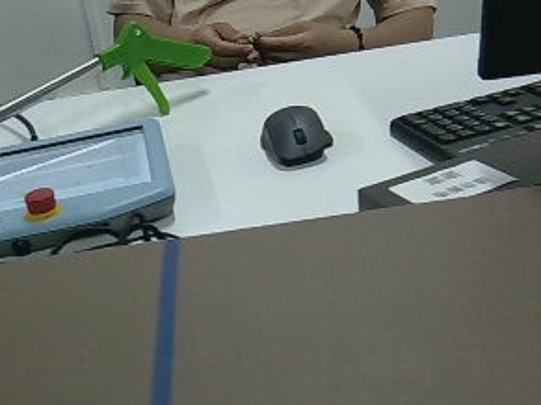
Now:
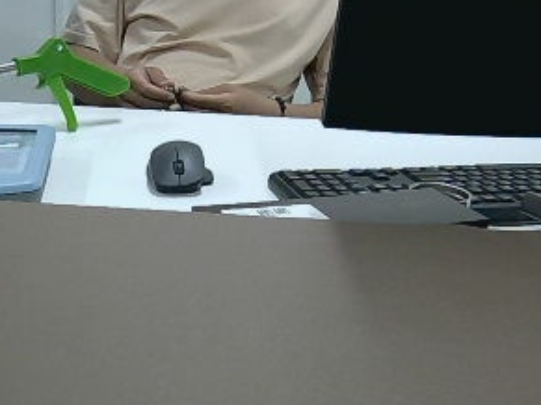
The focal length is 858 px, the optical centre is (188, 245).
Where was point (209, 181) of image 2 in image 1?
[329, 142]
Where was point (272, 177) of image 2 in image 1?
[393, 125]
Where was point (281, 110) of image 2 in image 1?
[359, 41]
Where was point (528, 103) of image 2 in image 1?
out of view
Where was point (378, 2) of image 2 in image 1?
out of view
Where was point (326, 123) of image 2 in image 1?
[485, 77]
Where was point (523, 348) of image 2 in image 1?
out of view
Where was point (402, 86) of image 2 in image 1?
out of view
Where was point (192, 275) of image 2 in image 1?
[432, 287]
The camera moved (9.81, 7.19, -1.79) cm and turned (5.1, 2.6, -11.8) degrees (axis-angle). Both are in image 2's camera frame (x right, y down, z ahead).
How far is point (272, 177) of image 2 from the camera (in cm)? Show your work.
In image 1: (393, 125)
Lens distortion: small
Corrected for the turn = (393, 125) rotated by (-5.1, -2.6, 11.8) degrees = (363, 242)
Shift in x = 363 - 272 = 91 px
Pixels from centre = 363 - 188 = 175 px
Depth = (focal length * move right - pixels from centre * move ahead) / shift = (858 * 9.81 - 175 * (-1.79)) / 91 = (8416.98 - (-313.25)) / 91 = 8730.23 / 91 = 95.9 cm
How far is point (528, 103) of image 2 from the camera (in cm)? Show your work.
In image 1: out of view, so can't triangulate
Depth by eye ~ 66.6 cm
